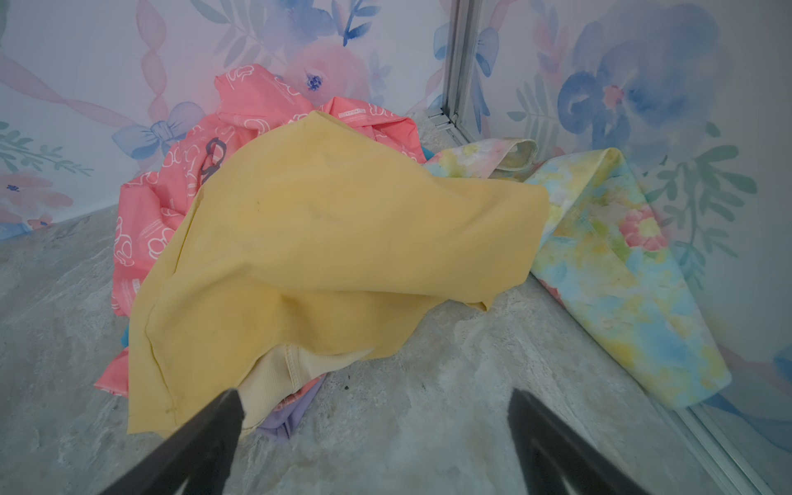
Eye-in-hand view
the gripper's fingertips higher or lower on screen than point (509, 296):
lower
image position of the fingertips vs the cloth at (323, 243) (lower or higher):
lower
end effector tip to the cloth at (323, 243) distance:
153 mm
